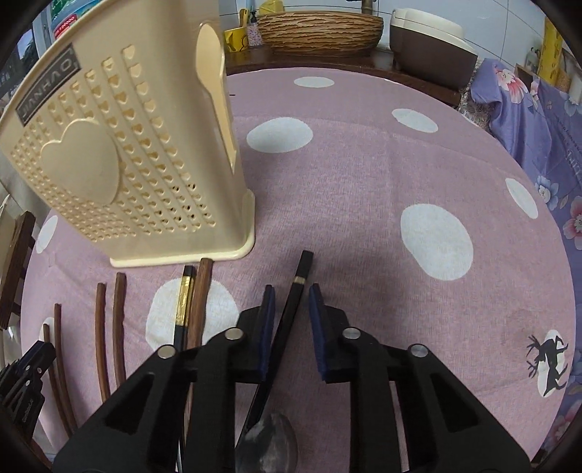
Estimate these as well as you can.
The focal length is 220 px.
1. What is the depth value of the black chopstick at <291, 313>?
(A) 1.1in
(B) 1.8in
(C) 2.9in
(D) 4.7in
(D) 4.7in
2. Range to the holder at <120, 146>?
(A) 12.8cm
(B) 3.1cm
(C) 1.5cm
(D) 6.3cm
(D) 6.3cm
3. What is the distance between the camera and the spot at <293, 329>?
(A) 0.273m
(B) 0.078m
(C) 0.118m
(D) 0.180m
(C) 0.118m
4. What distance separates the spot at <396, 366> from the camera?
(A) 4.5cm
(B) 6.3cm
(B) 6.3cm
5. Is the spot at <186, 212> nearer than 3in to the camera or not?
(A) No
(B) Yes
(A) No
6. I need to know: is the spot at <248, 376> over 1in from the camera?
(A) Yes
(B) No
(A) Yes
